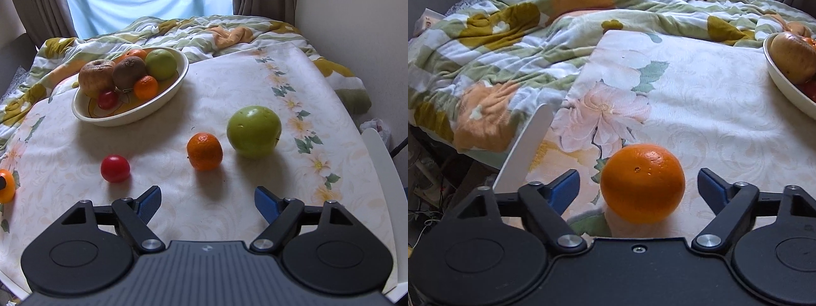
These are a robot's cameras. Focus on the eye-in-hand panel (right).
> Give me the width of the big orange at pixel column 642, row 183, please. No need to be exact. Tell me briefly.
Roughly 6 cm.
> which is deeper the big orange at pixel column 642, row 183 or the tablecloth at pixel column 718, row 101
Answer in a sentence.
The tablecloth is more distant.
> Distance between the tablecloth at pixel column 718, row 101 and the big orange at pixel column 642, row 183 please
No need to be exact. Tell me briefly.
About 15 cm apart.
